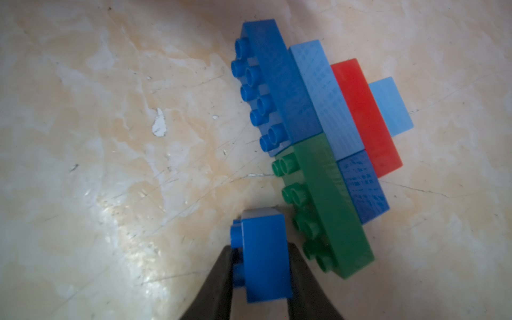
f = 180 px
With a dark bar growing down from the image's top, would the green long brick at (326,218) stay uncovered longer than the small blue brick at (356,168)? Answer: yes
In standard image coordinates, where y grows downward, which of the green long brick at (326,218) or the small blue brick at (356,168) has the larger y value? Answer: the green long brick
